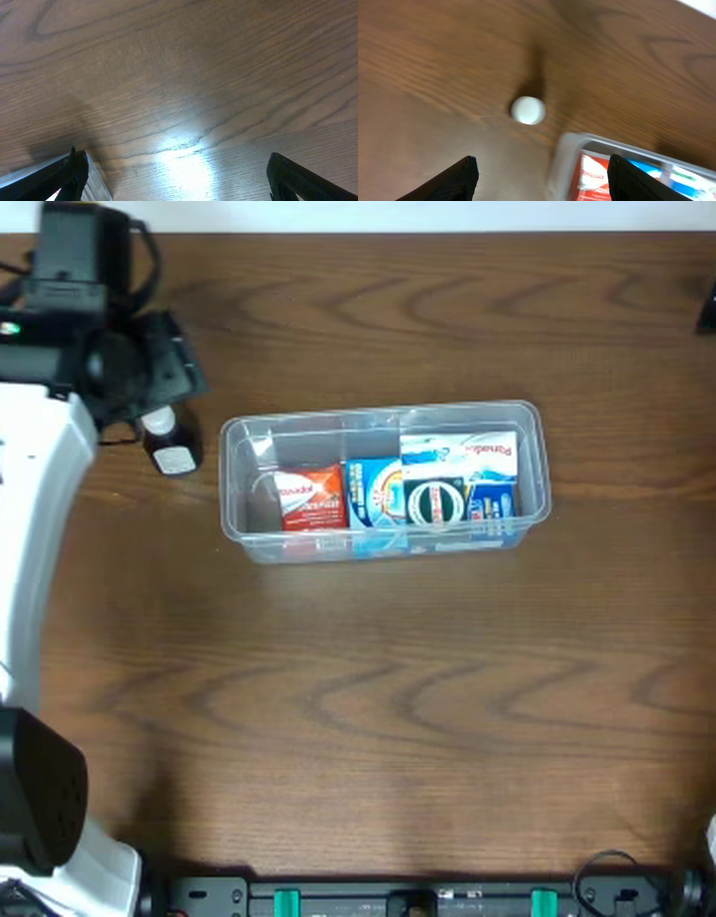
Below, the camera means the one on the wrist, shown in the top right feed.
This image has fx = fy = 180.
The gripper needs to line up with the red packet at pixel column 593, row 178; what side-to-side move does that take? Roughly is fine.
My estimate is 0.08 m to the right.
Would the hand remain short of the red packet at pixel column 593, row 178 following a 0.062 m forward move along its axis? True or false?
True.
